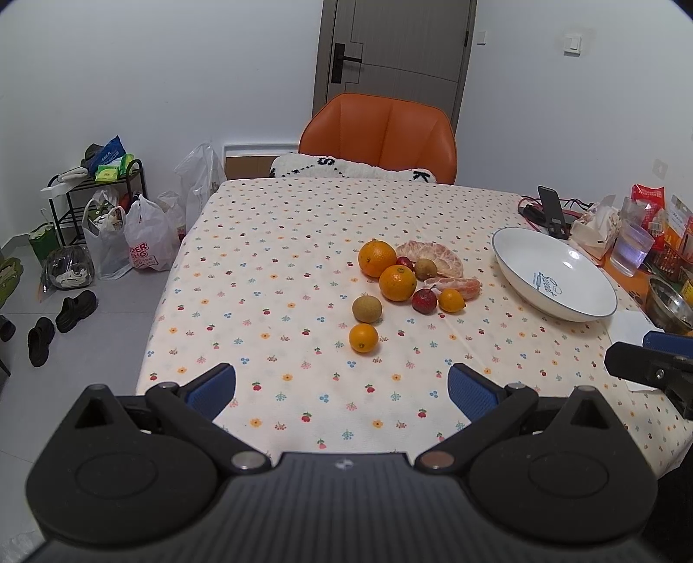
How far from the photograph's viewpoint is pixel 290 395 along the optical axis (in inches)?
9.25

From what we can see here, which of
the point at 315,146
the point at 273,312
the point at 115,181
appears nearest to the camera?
the point at 273,312

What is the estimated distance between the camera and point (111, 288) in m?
1.35

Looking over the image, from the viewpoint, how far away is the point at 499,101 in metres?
1.32

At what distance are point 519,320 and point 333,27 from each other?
5.680ft

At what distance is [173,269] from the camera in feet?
1.15

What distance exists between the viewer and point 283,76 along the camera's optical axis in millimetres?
1434

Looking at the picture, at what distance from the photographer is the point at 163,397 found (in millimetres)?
81

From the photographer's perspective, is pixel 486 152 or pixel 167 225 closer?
pixel 167 225

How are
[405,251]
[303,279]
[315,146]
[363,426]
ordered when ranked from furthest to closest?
[315,146], [405,251], [303,279], [363,426]

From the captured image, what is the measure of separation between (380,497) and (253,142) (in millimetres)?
1886

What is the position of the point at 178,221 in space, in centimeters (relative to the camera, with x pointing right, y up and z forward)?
(-87.7, 36.2, 152.3)

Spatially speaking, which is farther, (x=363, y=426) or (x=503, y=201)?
(x=503, y=201)

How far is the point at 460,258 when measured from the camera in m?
0.42

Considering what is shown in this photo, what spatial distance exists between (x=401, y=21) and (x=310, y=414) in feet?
6.37

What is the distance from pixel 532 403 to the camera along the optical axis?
0.256 ft

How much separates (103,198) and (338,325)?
1757mm

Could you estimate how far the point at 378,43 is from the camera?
138.0 cm

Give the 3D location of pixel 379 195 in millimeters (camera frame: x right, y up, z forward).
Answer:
(65, 174, 575)

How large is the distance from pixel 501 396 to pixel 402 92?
6.305ft

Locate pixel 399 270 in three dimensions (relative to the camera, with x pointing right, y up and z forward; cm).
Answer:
(5.7, 1.9, 32.5)

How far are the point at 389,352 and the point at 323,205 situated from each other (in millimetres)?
311

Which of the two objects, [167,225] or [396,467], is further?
[167,225]
